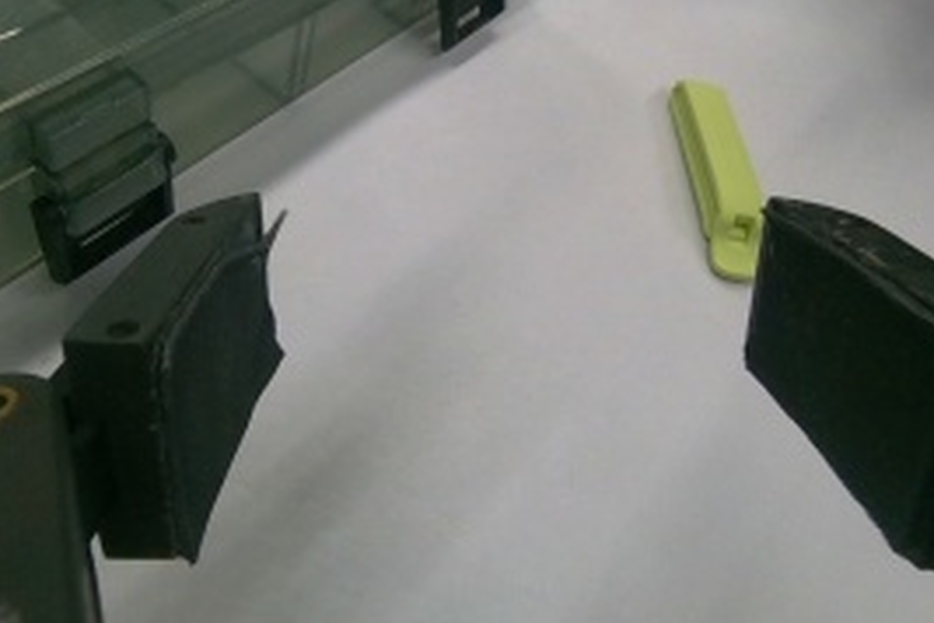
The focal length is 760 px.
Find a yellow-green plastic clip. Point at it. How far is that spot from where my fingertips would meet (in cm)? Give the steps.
Where the fingertips would meet: at (501, 251), depth ≈ 11.2 cm
Yellow-green plastic clip: at (718, 166), depth ≈ 20.2 cm
Ahead = object depth - fingertip depth = 20.2 - 11.2 = 9.0 cm
Right of the fingertips ≈ 6.6 cm
Down from the fingertips ≈ -2.1 cm
Total distance = √(ahead² + right² + down²) = √(9.0² + 6.6² + (-2.1)²) = 11.4 cm
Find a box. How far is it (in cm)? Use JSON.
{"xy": [19, 1], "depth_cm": 13.2}
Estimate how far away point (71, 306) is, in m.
0.148
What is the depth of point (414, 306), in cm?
16.8
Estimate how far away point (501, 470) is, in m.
0.151
